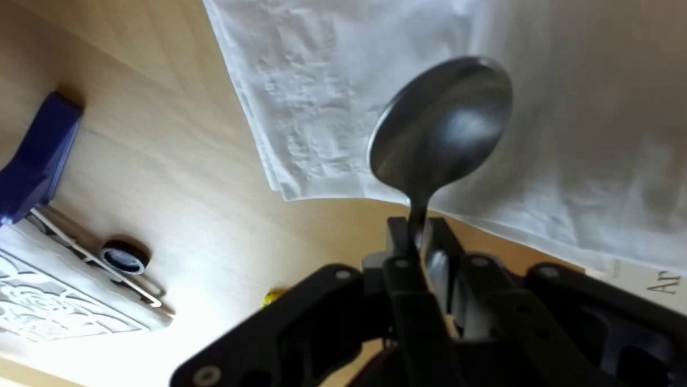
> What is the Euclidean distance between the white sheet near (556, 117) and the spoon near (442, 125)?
2.1in
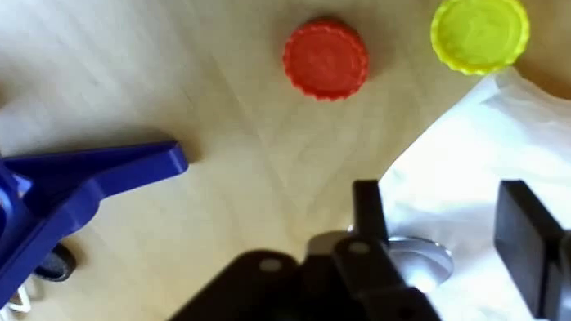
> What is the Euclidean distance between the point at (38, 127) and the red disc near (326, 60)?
6.0in
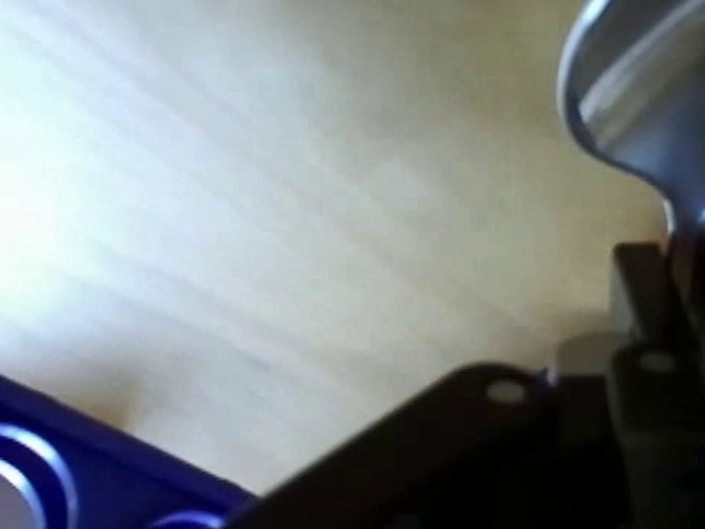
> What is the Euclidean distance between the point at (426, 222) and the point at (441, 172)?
0.6in
